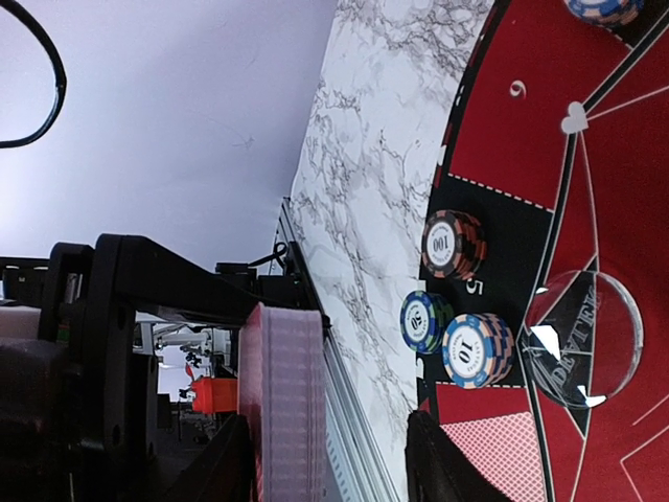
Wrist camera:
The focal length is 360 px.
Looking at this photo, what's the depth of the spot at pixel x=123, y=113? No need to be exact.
50 centimeters.

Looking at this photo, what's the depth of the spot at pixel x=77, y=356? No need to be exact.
9 centimeters.

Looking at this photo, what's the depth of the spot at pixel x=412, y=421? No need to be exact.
9 centimeters.

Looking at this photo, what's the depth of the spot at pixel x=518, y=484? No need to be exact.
14 centimeters.

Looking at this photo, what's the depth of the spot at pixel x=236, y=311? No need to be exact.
12 centimeters.

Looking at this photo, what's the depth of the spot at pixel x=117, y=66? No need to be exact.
45 centimeters.

